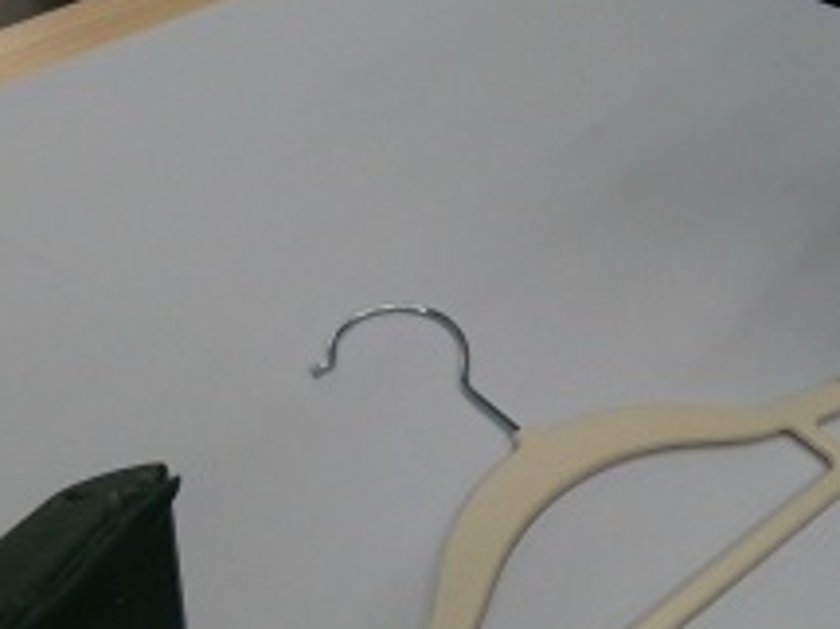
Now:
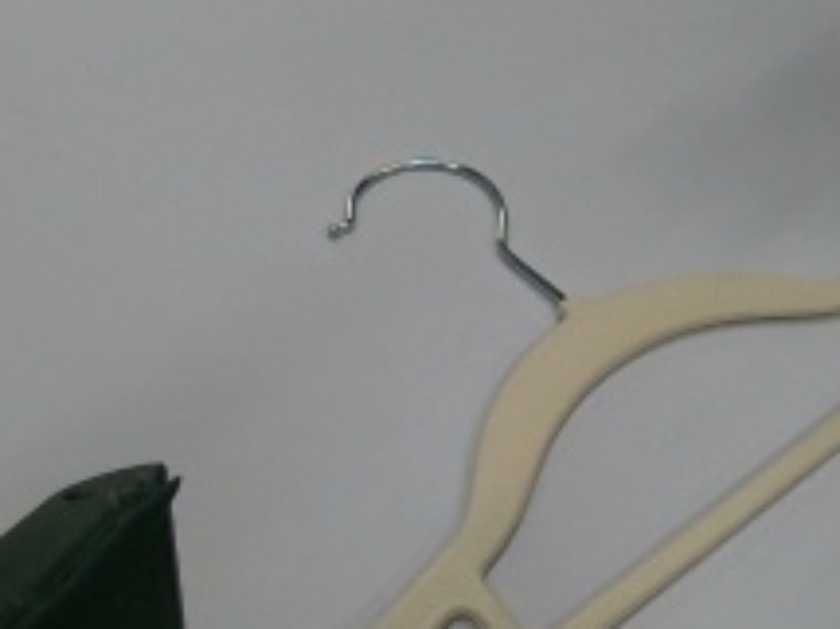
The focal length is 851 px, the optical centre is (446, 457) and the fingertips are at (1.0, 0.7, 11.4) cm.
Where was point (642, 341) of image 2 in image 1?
[589, 465]
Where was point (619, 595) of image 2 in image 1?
out of view
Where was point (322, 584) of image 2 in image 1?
out of view
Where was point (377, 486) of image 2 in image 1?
[350, 601]
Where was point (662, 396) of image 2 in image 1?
[605, 515]
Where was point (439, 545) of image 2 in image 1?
out of view
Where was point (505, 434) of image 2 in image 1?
[465, 552]
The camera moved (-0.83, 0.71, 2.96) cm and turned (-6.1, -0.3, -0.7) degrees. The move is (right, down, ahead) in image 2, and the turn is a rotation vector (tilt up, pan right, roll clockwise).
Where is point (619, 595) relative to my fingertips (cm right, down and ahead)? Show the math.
In image 1: out of view, so can't triangulate
Depth by eye ~ 18.7 cm
Right of the camera = (x - centre x) * depth / focal length = (619 - 446) * 18.7 / 851 = 3.8 cm
Down from the camera = (y - centre y) * depth / focal length = (595 - 457) * 18.7 / 851 = 3.0 cm
From the fingertips = (right, down, depth) - fingertips = (3.8, 3.0, 18.7) - (1.0, 0.7, 11.4) = (2.8, 2.3, 7.3) cm
Between the fingers? no
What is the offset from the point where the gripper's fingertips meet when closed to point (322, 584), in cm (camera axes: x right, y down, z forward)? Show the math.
In image 1: out of view, so can't triangulate
Depth by eye ~ 18.8 cm
Right of the camera = (x - centre x) * depth / focal length = (322 - 446) * 18.8 / 851 = -2.7 cm
Down from the camera = (y - centre y) * depth / focal length = (584 - 457) * 18.8 / 851 = 2.8 cm
From the fingertips = (right, down, depth) - fingertips = (-2.7, 2.8, 18.8) - (1.0, 0.7, 11.4) = (-3.7, 2.1, 7.4) cm
Between the fingers? no
